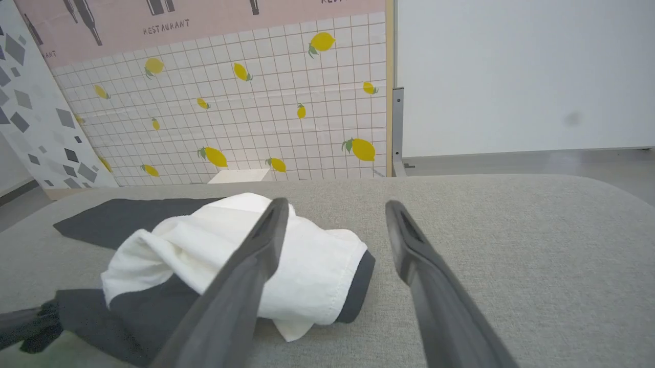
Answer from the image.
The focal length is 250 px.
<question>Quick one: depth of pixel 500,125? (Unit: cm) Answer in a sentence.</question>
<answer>In camera coordinates, pixel 500,125 has a depth of 98.4 centimetres.</answer>
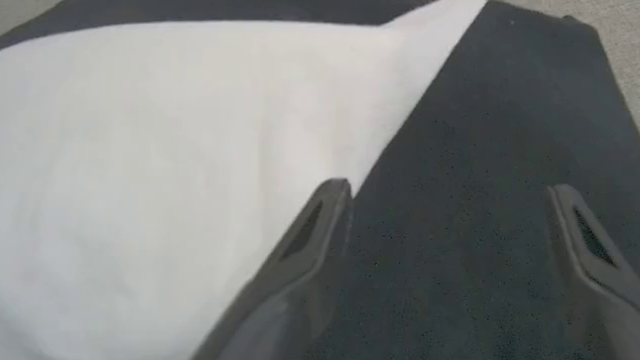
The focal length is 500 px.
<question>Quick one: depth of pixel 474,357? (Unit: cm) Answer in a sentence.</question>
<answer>In camera coordinates, pixel 474,357 has a depth of 15.3 centimetres.</answer>
